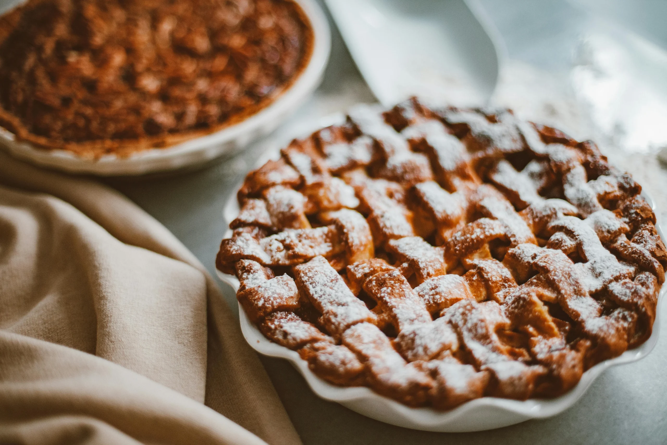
Query: Give the depth of the white fluted pie dish seen at (427, 415) relative to the camera. No need to be exact.
Result: 14 inches.
